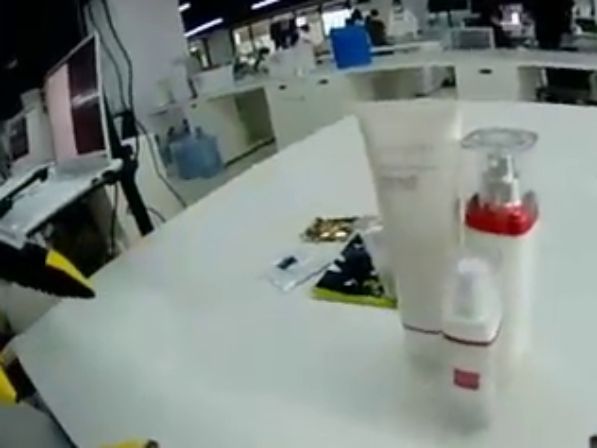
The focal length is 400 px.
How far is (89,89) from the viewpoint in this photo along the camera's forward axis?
0.630 m

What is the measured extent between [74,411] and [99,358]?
0.253ft

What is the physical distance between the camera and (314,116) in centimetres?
301.5

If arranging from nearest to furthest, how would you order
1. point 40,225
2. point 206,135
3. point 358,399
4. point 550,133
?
point 358,399, point 40,225, point 550,133, point 206,135

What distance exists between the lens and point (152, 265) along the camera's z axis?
0.558 metres

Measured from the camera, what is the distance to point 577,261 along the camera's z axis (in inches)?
12.30

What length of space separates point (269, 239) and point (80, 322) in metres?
0.288

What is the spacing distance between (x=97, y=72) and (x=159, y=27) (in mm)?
4438

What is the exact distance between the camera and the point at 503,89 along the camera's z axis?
2.031 m

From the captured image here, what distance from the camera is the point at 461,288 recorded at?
171 mm

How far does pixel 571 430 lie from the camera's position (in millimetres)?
175

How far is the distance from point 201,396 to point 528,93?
8.920 ft

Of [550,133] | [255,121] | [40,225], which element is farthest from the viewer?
[255,121]

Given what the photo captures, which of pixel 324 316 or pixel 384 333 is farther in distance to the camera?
pixel 324 316

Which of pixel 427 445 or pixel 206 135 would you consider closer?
pixel 427 445

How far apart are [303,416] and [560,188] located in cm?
44.5

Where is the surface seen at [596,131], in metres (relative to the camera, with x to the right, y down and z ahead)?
(0.601, -0.216, 0.639)

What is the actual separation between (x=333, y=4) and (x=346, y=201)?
18.933 ft

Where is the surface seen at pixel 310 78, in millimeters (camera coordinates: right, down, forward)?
(59, -1100, 2862)

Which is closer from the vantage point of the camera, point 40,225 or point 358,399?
point 358,399

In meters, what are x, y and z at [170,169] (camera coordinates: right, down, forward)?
(-1.376, -0.599, 4.081)

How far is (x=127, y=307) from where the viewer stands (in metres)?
0.467

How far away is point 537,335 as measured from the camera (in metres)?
0.253
